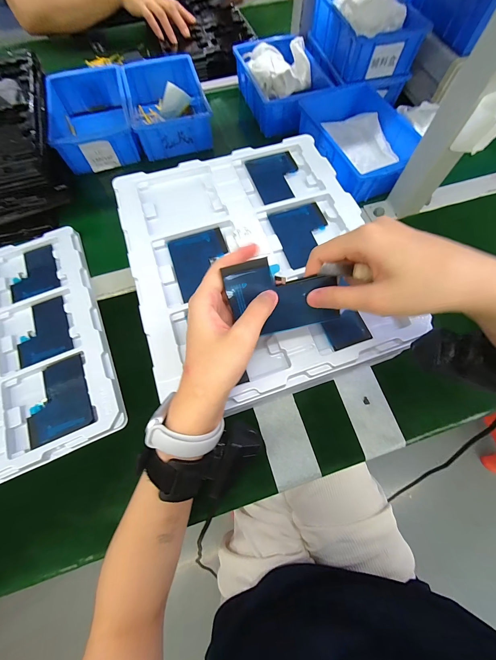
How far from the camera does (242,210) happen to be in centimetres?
32.9

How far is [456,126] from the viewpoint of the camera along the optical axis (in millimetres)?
305

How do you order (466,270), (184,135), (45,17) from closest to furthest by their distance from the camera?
(466,270) < (184,135) < (45,17)

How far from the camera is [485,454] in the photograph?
1.044 meters

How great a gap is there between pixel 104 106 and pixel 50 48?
424mm

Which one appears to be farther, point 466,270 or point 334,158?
point 334,158

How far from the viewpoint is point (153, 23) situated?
580 mm

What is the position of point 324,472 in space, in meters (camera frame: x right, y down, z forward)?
(0.086, 0.161, 0.298)

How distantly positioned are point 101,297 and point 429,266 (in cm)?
38.8

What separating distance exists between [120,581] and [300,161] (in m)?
0.505

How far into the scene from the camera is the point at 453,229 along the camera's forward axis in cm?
50.6

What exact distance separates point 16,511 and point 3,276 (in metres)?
0.321

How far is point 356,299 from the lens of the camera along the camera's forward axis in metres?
0.187

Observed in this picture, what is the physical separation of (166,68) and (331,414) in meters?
0.709

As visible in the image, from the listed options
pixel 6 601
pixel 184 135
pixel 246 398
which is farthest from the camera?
pixel 6 601

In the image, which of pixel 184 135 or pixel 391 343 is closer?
pixel 391 343

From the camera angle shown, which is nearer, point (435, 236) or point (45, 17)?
point (435, 236)

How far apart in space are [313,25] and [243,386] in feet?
2.370

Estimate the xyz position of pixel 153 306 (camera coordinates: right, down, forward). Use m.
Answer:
(-0.102, -0.026, 0.285)

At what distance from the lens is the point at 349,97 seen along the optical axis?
47.9 centimetres

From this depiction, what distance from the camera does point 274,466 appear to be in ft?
0.980

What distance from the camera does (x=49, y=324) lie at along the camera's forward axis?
36.6cm

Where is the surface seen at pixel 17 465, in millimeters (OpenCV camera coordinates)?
(-258, 152, 295)
